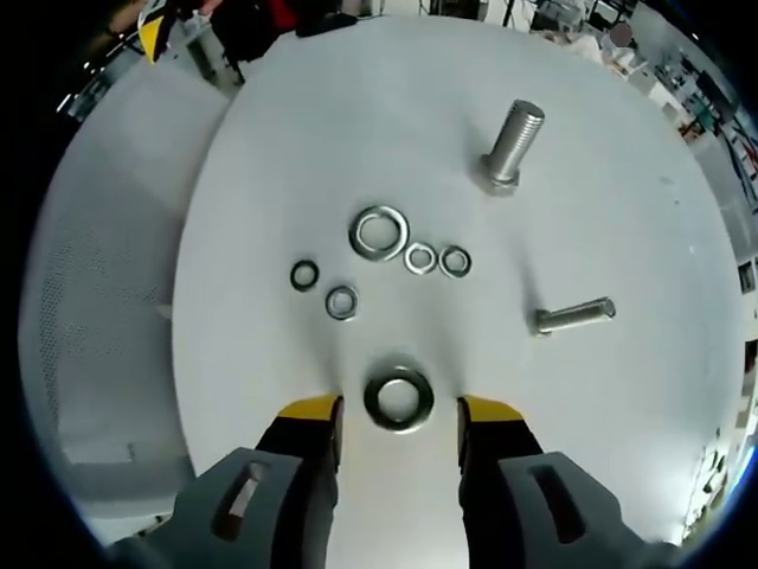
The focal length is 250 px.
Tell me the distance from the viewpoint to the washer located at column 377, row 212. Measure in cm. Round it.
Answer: 15 cm.
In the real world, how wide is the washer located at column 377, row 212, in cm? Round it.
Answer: 3 cm.
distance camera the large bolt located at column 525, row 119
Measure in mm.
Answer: 88 mm.
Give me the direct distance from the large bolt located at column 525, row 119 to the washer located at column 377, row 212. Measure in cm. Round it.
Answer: 10 cm.
